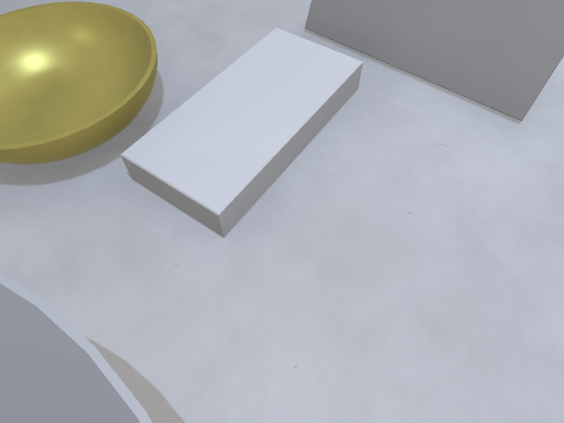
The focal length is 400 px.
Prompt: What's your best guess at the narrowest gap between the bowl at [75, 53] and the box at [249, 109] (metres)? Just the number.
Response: 0.012

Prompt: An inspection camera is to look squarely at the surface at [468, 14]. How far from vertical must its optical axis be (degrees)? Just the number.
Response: 67

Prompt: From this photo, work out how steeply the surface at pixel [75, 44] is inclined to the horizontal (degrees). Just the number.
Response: 49

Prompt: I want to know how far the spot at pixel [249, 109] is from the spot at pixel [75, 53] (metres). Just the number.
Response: 0.143

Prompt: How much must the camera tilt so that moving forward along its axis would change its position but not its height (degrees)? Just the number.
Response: 56

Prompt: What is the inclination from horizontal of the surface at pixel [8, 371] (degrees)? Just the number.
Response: 56

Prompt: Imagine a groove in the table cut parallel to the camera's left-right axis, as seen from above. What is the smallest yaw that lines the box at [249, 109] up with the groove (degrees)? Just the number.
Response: 55

